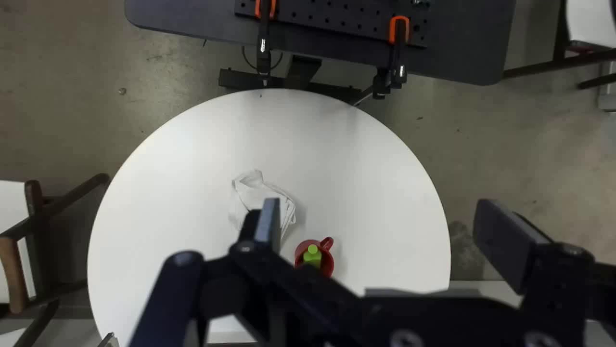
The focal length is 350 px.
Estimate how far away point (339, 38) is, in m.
0.551
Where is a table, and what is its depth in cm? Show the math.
Location: (365, 192)
Endpoints: (91, 234), (428, 175)
Span in the image = sqrt((428 - 91)**2 + (234 - 175)**2) = 342 px
Real span ~ 83.3 cm
Distance from the camera = focal length * real span / span in the image = 350 * 83.3 / 342 = 85.2 cm
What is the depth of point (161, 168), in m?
0.839
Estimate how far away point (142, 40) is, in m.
1.561
